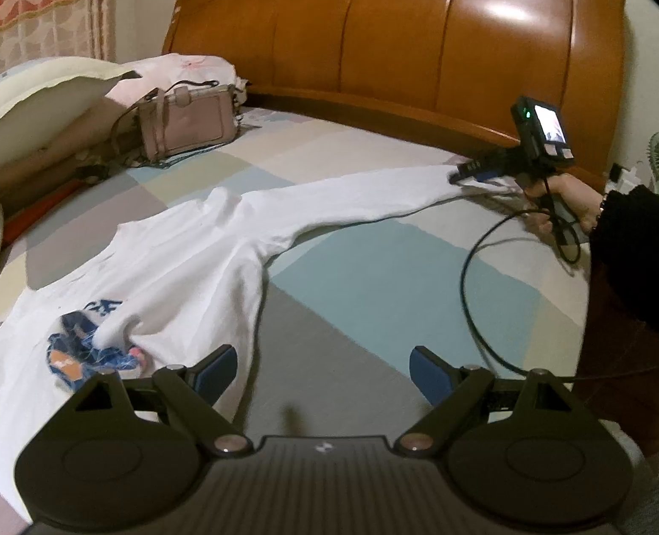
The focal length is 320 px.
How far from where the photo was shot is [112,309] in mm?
246

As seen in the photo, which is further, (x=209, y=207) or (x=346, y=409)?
(x=209, y=207)

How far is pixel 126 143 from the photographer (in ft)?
1.88

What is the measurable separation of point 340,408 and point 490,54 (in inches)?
25.47

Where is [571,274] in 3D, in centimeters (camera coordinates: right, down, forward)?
(30.9, 0.6, 32.1)

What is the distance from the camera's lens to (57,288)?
0.880 feet

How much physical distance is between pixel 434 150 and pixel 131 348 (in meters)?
0.62

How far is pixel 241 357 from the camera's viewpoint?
0.21 metres

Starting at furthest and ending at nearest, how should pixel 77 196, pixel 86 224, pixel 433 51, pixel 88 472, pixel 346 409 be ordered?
pixel 433 51 → pixel 77 196 → pixel 86 224 → pixel 346 409 → pixel 88 472

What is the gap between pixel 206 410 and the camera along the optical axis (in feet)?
0.23

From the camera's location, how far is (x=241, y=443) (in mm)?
58

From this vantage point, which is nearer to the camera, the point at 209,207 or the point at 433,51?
the point at 209,207

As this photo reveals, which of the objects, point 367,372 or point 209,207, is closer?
point 367,372

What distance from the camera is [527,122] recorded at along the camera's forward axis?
10.84 inches

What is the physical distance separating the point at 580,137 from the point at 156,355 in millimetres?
698

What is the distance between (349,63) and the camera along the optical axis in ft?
2.16

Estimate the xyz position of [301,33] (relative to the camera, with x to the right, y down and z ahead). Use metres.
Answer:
(-0.076, -0.645, 0.700)

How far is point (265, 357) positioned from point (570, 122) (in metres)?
0.62

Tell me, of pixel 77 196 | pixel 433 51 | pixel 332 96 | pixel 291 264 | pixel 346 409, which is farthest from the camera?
pixel 332 96

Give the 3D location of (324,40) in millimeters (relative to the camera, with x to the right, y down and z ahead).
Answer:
(-11, -585, 669)

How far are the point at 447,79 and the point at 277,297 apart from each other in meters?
0.56

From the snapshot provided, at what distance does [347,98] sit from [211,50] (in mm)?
707

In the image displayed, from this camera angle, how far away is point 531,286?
301mm
